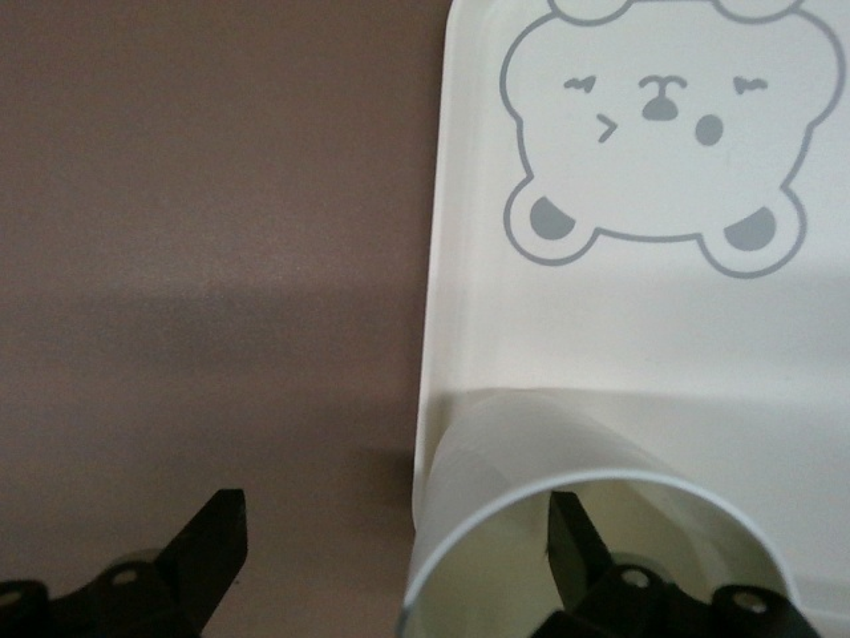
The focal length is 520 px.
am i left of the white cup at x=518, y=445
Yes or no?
yes
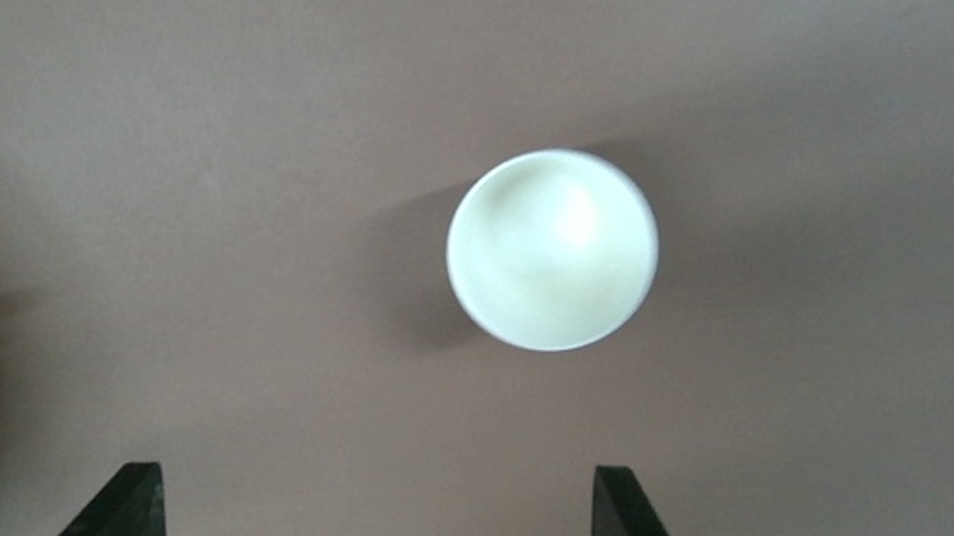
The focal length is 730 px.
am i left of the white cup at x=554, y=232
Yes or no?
yes
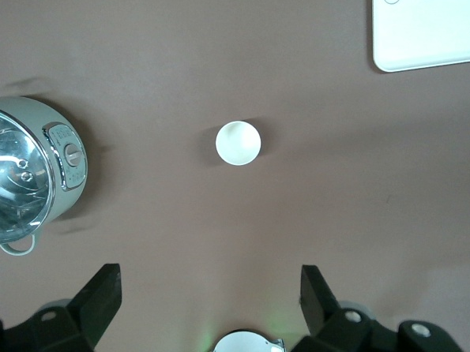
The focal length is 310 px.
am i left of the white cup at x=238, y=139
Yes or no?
yes
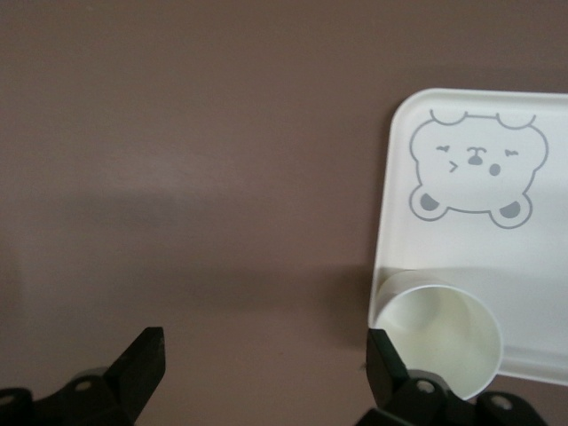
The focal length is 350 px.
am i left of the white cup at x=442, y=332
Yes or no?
yes
